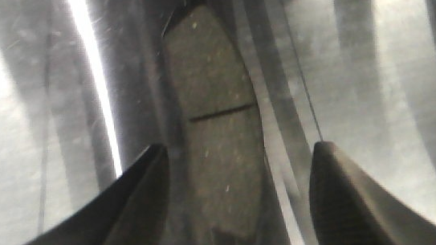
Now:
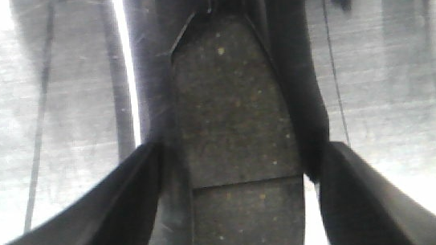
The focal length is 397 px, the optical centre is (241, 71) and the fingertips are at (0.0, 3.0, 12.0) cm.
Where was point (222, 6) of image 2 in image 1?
[193, 0]
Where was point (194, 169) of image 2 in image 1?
[184, 105]
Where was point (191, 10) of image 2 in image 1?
[173, 6]
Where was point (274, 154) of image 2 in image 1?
[236, 90]
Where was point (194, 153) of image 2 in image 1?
[183, 94]
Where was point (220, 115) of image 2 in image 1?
[198, 67]
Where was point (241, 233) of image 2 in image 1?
[220, 148]
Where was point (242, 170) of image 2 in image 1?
[216, 103]
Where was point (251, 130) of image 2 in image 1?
[219, 75]
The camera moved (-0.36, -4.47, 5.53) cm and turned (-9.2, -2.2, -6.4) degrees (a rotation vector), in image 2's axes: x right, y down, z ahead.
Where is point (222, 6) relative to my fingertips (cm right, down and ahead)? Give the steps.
Match in image 1: (193, 0)
Lens distortion: small
Corrected for the turn = (193, 0) rotated by (9.2, 2.2, 6.4) degrees = (219, -72)
Shift in y = -72 - 6 = -78 px
Pixels from centre = -72 - 71 = -143 px
Depth = (focal length × move down - pixels from centre × move ahead) / shift = (397 × (-4.47) - (-143) × 5.53) / (-78) = (-1774.59 - (-790.79)) / (-78) = -983.8 / (-78) = 12.6 cm
Right of the camera = (x - centre x) × depth / focal length = (222 - 241) × 12.6 / 397 = -0.6 cm
Down from the camera = (y - centre y) × depth / focal length = (6 - 71) × 12.6 / 397 = -2.1 cm
Offset = (right, down, depth) - fingertips = (-0.6, -2.1, 12.6) - (0.0, 3.0, 12.0) = (-0.6, -5.1, 0.6) cm
Between the fingers? no
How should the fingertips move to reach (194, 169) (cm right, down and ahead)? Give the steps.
Match in image 1: (184, 105)
Lens distortion: small
Corrected for the turn = (184, 105) rotated by (9.2, 2.2, 6.4) degrees = (200, 36)
Shift in y = 36 - 169 = -133 px
Pixels from centre = 36 - 71 = -35 px
Depth = (focal length × move down - pixels from centre × move ahead) / shift = (397 × (-4.47) - (-35) × 5.53) / (-133) = (-1774.59 - (-193.55)) / (-133) = -1581.04 / (-133) = 11.9 cm
Right of the camera = (x - centre x) × depth / focal length = (194 - 241) × 11.9 / 397 = -1.4 cm
Down from the camera = (y - centre y) × depth / focal length = (169 - 71) × 11.9 / 397 = 2.9 cm
Offset = (right, down, depth) - fingertips = (-1.4, 2.9, 11.9) - (0.0, 3.0, 12.0) = (-1.4, -0.1, -0.1) cm
Between the fingers? yes
